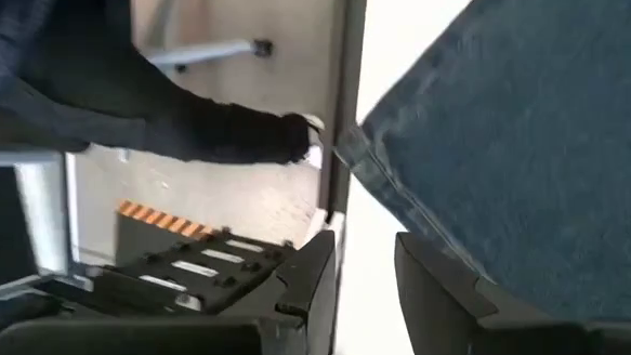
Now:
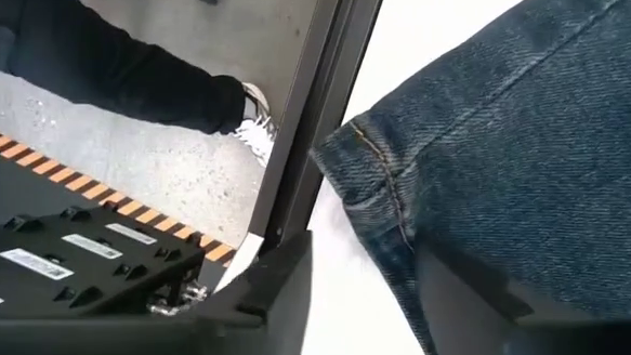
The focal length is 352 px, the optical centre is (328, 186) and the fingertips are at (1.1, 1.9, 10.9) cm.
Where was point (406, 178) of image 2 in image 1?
[379, 149]
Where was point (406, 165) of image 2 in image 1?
[376, 143]
